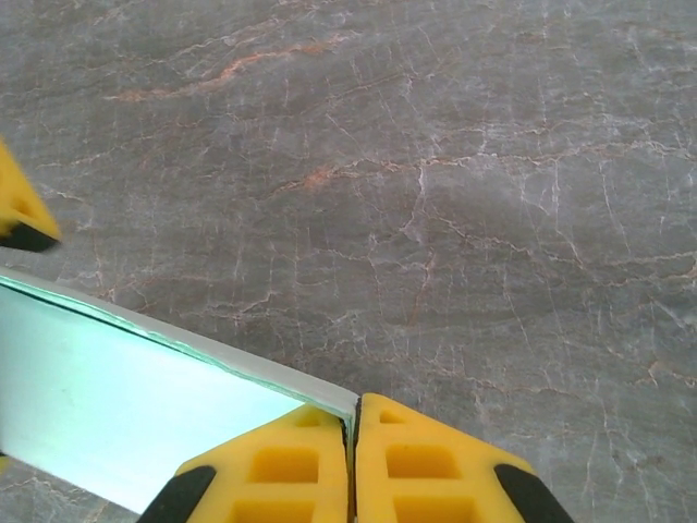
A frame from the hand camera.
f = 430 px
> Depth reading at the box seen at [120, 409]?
10.9 centimetres
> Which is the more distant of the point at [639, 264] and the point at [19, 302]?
the point at [639, 264]
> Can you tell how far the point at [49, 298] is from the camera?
11.4 centimetres
